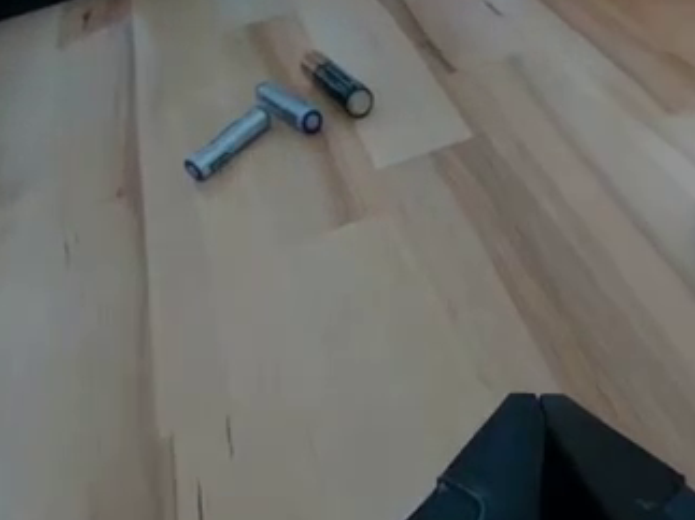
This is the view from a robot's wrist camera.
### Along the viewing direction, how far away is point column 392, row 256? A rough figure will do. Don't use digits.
Two hundred thirty-nine millimetres.

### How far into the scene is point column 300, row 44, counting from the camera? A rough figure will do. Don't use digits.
Three hundred seventy-six millimetres.

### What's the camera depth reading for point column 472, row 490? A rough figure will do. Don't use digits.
Seventy millimetres.

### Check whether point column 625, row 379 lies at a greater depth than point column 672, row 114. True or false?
False.

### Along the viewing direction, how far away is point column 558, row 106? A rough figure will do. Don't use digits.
Two hundred seventy-seven millimetres.

